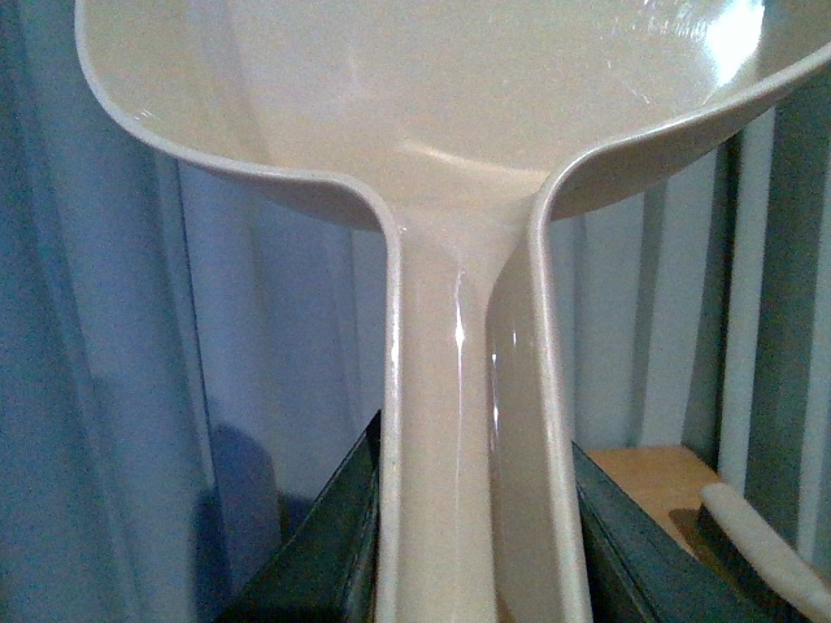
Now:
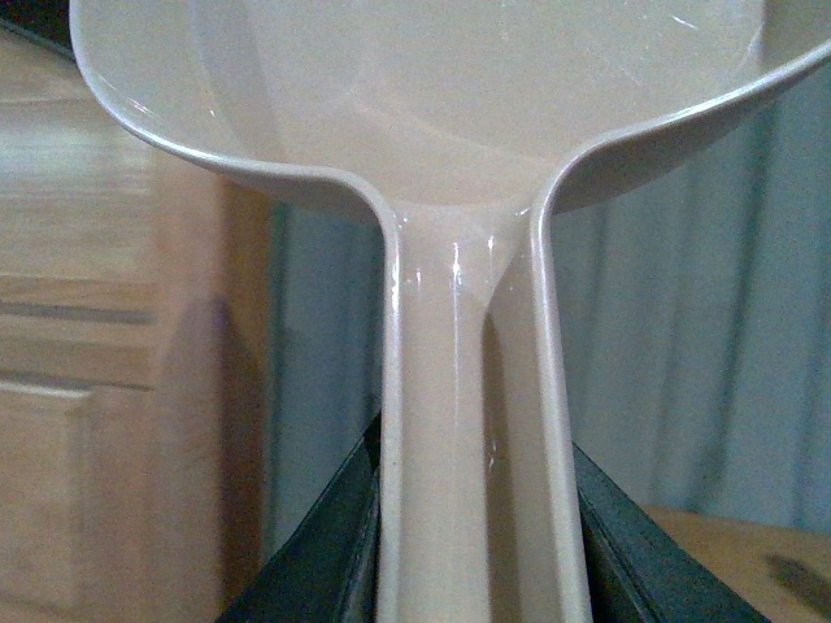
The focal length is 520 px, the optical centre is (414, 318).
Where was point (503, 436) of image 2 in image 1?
moved
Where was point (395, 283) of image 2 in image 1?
moved
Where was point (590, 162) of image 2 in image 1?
on the gripper
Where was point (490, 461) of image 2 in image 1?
moved
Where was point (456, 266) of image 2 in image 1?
moved
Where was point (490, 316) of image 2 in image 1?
moved
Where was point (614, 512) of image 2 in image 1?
on the gripper
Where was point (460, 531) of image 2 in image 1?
moved
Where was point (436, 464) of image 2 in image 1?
moved
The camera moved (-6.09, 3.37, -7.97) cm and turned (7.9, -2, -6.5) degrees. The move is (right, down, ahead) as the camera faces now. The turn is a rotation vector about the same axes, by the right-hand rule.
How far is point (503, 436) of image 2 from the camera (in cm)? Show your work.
Match in image 1: it moved, so can't triangulate
Depth ≈ 8.9 cm
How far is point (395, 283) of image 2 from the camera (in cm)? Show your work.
Match in image 1: it moved, so can't triangulate
Depth ≈ 8.8 cm
